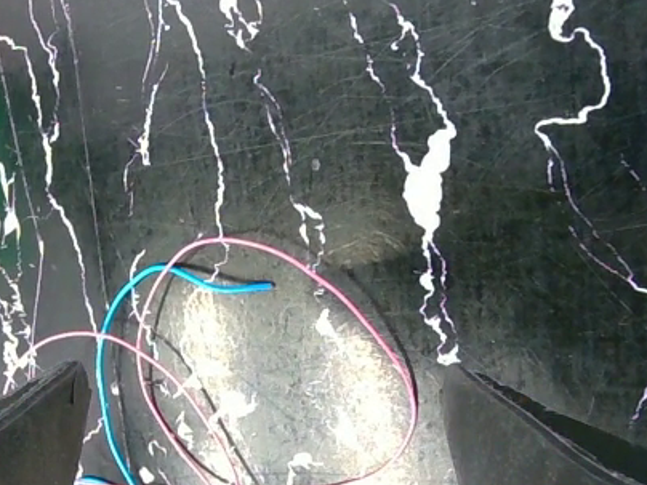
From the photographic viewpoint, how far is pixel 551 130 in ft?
0.533

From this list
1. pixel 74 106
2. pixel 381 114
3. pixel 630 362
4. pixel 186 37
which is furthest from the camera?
pixel 74 106

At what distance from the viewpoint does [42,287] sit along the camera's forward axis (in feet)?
0.810

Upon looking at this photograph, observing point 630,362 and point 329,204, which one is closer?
point 630,362

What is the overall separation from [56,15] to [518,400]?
0.681 feet

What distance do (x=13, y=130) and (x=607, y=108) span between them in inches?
8.28

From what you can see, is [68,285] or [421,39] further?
[68,285]

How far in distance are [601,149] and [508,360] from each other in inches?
2.29

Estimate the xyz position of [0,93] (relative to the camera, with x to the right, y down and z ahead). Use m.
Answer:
(-0.130, -0.060, 0.246)

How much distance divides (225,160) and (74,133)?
0.068 metres

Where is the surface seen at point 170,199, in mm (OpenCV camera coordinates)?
(-53, -15, 214)

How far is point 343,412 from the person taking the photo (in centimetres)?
19.4

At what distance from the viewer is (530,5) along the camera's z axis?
0.162m

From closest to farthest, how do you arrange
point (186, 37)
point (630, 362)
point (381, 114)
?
point (630, 362) → point (381, 114) → point (186, 37)

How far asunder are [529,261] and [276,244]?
2.96 inches

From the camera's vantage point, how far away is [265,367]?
0.204 metres

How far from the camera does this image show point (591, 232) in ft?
0.527

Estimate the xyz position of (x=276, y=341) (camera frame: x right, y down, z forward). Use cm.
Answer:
(-1.6, 3.2, 20.2)

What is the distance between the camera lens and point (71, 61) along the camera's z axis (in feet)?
0.748

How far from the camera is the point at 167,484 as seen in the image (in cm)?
22.8

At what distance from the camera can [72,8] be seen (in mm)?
225

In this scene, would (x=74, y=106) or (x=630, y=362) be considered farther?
(x=74, y=106)

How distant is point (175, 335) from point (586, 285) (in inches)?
5.26
